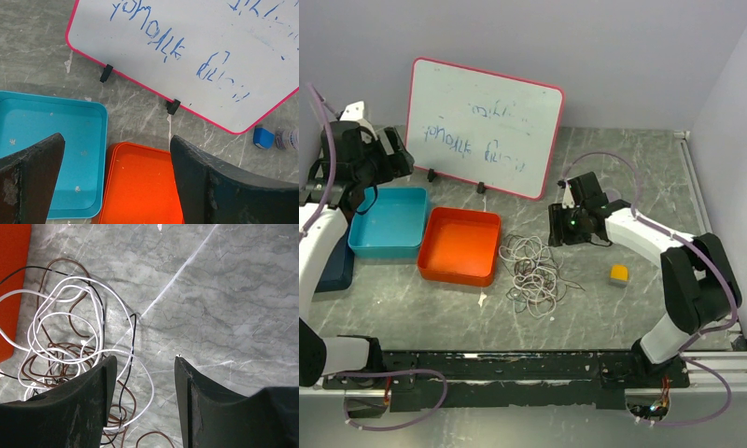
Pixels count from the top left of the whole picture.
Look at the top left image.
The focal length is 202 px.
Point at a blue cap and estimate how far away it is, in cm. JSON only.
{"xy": [262, 137], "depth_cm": 48.7}
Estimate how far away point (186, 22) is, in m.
0.324
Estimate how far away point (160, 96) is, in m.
0.410
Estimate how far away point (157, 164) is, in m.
0.411
